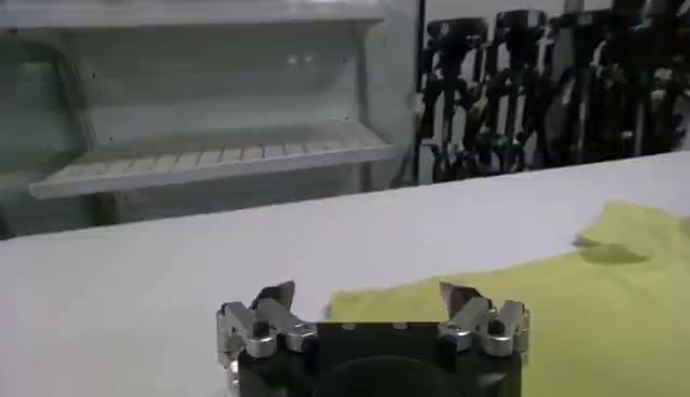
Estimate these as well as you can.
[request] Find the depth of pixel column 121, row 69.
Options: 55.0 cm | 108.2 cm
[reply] 108.2 cm
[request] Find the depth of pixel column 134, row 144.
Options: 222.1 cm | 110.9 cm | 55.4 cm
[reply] 110.9 cm
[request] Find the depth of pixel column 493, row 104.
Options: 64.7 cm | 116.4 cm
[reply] 116.4 cm
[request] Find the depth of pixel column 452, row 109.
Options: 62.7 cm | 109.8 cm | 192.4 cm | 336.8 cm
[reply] 109.8 cm
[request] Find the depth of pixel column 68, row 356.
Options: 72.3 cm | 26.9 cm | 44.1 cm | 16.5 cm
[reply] 26.9 cm
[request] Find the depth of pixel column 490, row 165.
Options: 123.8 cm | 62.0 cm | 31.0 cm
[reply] 123.8 cm
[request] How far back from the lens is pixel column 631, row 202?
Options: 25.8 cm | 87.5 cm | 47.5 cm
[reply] 47.5 cm
